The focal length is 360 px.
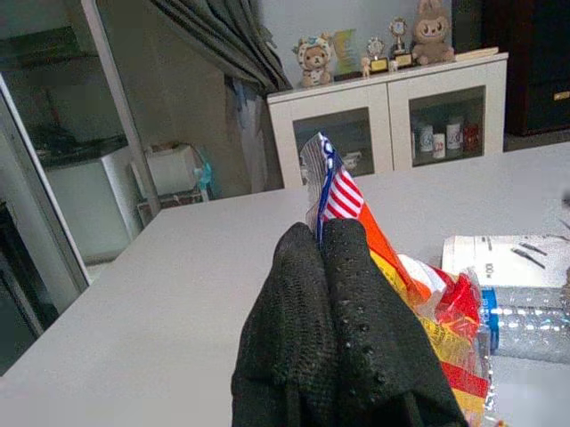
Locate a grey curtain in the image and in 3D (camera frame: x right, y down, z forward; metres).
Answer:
(218,40), at (-0.240, -0.586, 1.243)

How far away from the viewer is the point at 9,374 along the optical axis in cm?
37.4

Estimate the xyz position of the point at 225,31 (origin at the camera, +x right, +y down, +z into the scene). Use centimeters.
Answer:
(-21.2, -60.6, 122.2)

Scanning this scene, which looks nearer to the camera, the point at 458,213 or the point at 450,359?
the point at 450,359

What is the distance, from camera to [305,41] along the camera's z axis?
1201 millimetres

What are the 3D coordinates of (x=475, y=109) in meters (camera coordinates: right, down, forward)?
(0.570, -0.309, 1.105)

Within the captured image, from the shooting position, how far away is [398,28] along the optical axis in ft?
4.101

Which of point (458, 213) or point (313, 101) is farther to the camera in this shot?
point (313, 101)

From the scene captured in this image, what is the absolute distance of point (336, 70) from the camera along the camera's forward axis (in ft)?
4.204

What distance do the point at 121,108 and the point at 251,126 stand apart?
493 millimetres

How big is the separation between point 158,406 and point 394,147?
0.990 meters

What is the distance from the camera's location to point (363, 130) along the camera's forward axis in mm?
1093

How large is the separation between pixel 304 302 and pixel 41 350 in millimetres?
460

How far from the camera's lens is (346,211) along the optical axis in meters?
0.098

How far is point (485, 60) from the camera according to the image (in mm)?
1036

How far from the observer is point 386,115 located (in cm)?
107.8

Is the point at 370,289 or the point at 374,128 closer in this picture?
the point at 370,289

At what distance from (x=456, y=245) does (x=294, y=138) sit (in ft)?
2.470
